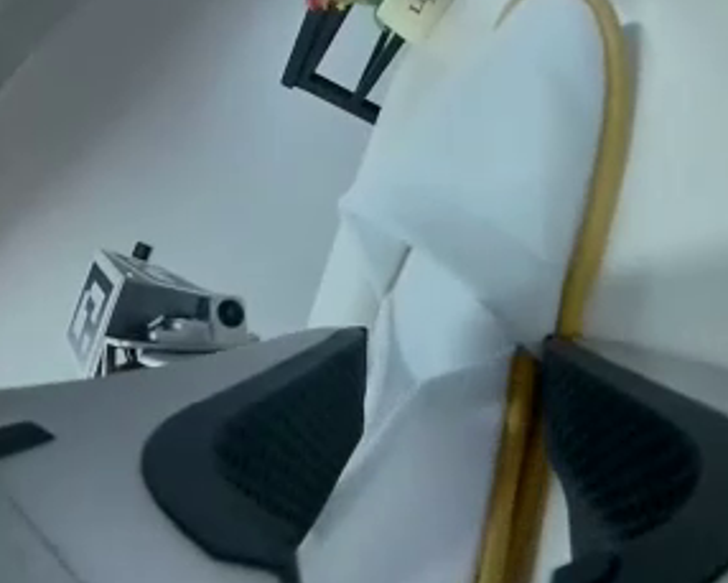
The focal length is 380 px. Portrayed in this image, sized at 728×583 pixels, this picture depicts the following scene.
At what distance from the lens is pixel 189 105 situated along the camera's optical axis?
2307mm

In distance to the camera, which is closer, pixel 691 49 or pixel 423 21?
pixel 691 49

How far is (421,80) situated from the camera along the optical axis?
1.259 ft

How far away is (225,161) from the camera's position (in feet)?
7.762

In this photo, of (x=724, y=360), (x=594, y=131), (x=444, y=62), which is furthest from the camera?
(x=444, y=62)

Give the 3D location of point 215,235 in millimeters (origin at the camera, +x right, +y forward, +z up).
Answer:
(-894, 2330, 297)

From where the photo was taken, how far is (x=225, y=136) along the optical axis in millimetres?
2371

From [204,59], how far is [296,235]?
4.567 feet

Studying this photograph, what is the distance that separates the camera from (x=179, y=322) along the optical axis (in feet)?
0.748

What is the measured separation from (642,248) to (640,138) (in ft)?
0.125

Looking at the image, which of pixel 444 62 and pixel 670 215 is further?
pixel 444 62

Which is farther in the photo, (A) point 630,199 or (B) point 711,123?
(A) point 630,199

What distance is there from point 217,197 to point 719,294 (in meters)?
2.539

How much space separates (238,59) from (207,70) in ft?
0.764

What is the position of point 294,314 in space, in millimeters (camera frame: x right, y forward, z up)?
(-419, 2451, -142)

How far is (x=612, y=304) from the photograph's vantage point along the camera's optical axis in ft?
0.330

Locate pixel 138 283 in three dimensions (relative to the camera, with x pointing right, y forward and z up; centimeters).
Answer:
(-12.5, 21.4, -0.2)

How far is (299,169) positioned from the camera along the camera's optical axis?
2.513 m

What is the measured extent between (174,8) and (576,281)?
328.4cm

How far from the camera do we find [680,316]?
0.077 metres

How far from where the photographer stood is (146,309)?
0.723 feet

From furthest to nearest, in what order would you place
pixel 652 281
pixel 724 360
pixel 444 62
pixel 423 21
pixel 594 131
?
1. pixel 423 21
2. pixel 444 62
3. pixel 594 131
4. pixel 652 281
5. pixel 724 360

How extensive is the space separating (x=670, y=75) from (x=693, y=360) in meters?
0.089
